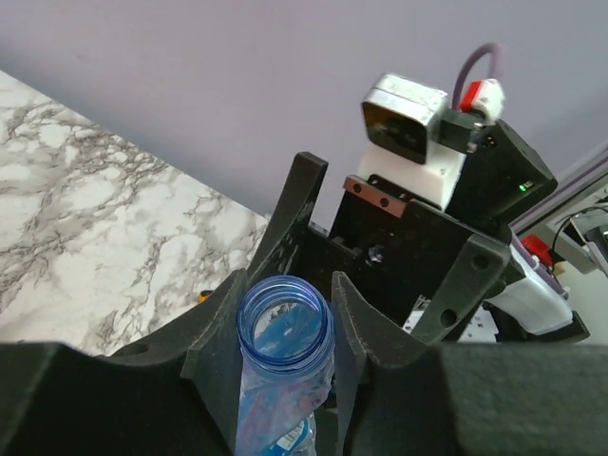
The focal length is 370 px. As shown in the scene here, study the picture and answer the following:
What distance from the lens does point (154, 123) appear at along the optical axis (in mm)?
670

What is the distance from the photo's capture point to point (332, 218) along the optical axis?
0.75 m

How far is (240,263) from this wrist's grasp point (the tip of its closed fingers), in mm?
495

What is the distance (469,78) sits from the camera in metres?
0.53

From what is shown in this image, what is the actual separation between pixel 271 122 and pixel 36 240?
1.260 feet

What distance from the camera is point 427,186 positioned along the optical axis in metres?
0.21

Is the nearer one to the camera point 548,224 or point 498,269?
point 498,269

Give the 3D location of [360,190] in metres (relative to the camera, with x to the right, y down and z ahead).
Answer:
(0.033, -0.026, 0.231)

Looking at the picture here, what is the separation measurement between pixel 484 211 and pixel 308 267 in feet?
0.42

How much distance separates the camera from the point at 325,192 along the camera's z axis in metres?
0.71

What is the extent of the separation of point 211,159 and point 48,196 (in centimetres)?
27.3

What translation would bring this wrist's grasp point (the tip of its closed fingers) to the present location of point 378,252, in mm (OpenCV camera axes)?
(52, -7, 85)

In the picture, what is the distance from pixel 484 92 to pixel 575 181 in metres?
0.52

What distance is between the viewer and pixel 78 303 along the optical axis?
0.46 m

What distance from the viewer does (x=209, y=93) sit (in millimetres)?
617

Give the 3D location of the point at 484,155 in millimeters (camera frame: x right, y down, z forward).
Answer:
(117, -51, 244)

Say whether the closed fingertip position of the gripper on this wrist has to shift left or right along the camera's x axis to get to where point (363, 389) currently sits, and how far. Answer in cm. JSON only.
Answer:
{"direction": "right", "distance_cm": 1.7}

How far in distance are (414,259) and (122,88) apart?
0.62m

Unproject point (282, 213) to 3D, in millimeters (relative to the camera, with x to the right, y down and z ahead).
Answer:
(-15, -12, 232)

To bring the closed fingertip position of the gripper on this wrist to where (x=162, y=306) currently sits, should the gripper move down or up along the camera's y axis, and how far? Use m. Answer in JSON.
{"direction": "down", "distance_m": 0.083}

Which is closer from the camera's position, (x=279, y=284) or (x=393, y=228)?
(x=279, y=284)

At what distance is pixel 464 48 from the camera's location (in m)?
0.51

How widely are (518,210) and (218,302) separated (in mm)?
251

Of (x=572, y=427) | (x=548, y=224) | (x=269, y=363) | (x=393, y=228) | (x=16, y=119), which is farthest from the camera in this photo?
(x=548, y=224)

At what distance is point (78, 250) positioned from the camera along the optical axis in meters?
0.50

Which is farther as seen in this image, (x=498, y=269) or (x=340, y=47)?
(x=340, y=47)

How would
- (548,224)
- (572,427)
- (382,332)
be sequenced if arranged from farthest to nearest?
(548,224) → (382,332) → (572,427)
